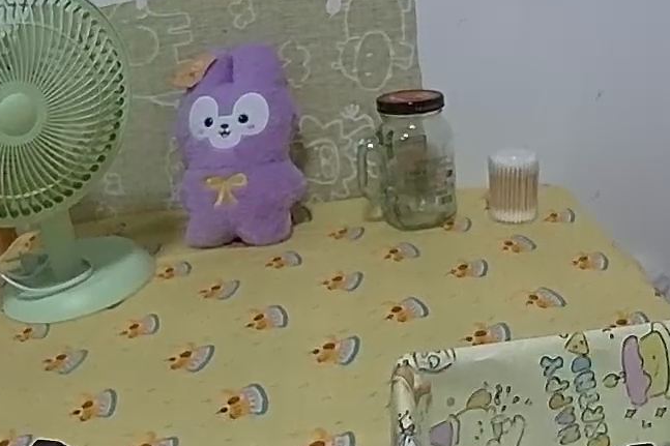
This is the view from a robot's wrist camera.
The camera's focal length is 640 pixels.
If I stand where the camera is, which way do I move my hand to go from the purple plush to the green fan, left or right? Format: JSON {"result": "left"}
If a function returns true when its first argument is farther from the camera, does `check(the purple plush, the green fan)` return true? Format: JSON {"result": "yes"}
First claim: the green fan is not nearer the camera than the purple plush. Second claim: the purple plush is not nearer the camera than the green fan. Which is accurate, the second claim or the first claim? Format: JSON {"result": "the second claim"}
To correct an aim that landed on the green fan when the purple plush was the target, which way in the image should it move, right or left? Format: JSON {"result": "right"}
